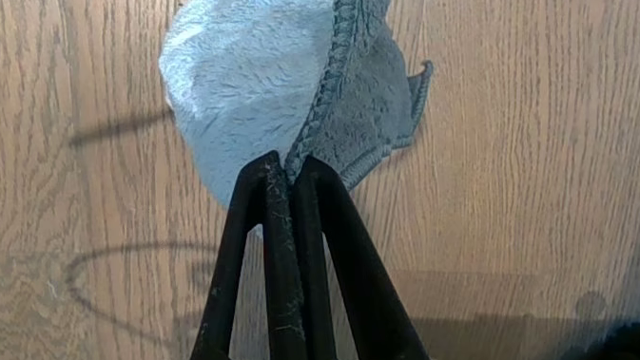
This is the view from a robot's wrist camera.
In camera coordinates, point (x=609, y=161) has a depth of 0.518 meters.
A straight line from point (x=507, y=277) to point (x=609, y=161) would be 0.121 meters long.
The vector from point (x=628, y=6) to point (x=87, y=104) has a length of 0.396 meters.
